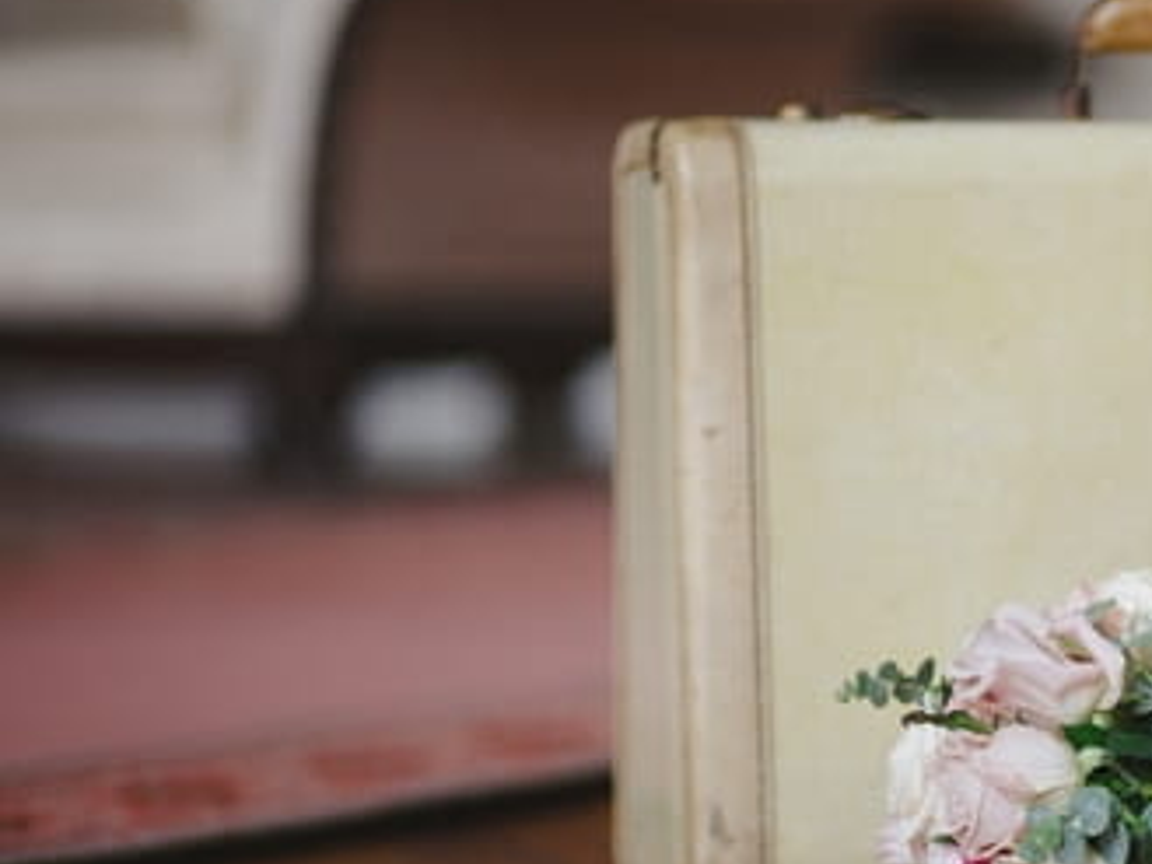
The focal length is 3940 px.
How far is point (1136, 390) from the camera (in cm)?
172.9
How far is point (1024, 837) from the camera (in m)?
1.575
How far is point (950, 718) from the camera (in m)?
1.618
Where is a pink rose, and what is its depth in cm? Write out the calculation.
Location: (1038, 669)
Endpoints: (950, 666), (1122, 673)
Apparent size = sqrt((1122 - 950)^2 + (673 - 666)^2) = 172 px
Actual size: about 7.0 cm
Depth = focal length * actual size / apparent size = 3940 * 7.0 / 172 = 160.3 cm
